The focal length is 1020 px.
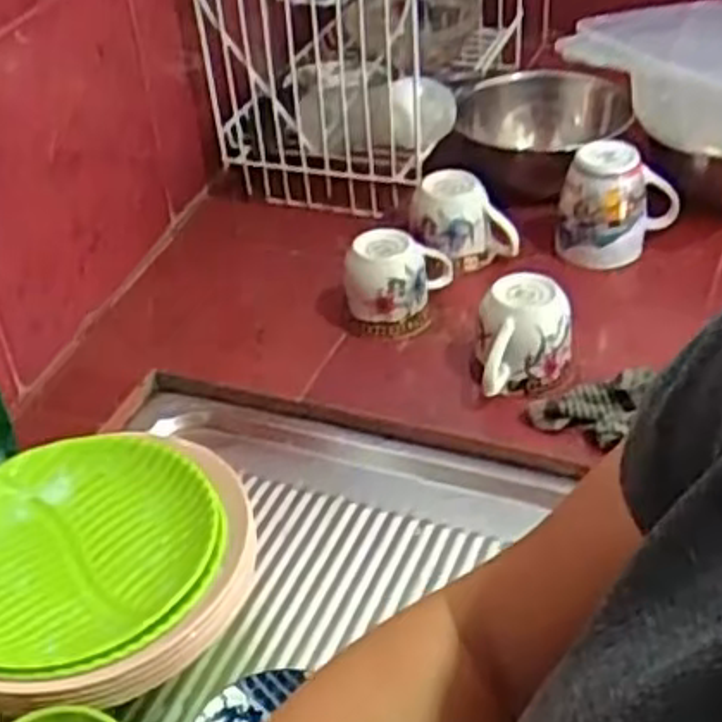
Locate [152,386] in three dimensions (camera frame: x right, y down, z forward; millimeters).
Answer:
(-183, 23, 881)

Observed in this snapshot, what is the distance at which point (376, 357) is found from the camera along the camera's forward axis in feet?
2.953

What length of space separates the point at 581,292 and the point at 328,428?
0.304m

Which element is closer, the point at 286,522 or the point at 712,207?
the point at 286,522

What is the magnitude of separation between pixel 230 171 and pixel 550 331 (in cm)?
43.6

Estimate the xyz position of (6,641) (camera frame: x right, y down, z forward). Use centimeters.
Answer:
(-20.8, 16.4, 58.1)

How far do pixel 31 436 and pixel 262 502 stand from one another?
21.7cm

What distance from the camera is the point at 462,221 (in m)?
0.959

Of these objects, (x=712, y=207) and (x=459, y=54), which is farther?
(x=459, y=54)

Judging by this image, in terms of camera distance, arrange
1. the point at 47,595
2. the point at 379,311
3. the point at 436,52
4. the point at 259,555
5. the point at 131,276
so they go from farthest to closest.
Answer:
1. the point at 436,52
2. the point at 131,276
3. the point at 379,311
4. the point at 259,555
5. the point at 47,595

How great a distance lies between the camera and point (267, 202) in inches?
42.59

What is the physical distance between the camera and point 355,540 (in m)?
0.768

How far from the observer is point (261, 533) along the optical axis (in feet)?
2.556

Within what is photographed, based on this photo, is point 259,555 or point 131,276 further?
point 131,276

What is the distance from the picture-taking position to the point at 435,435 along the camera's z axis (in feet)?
2.698

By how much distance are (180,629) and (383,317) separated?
1.260ft

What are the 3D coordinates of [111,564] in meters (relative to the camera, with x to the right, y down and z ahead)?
(-0.160, 0.131, 0.643)

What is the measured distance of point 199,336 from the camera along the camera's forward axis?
0.931 m

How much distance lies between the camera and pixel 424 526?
76.8 centimetres

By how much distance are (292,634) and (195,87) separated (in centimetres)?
68.9

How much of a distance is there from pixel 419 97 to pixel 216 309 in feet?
0.918

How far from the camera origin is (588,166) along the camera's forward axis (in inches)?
37.07

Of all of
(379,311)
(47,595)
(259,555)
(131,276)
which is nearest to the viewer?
(47,595)
